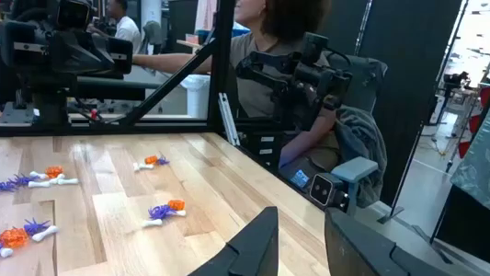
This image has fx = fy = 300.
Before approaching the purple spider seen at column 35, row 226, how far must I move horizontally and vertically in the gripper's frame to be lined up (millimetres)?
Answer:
291 to the left, then 126 down
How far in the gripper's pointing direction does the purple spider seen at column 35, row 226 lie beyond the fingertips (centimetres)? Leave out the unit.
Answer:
20.2
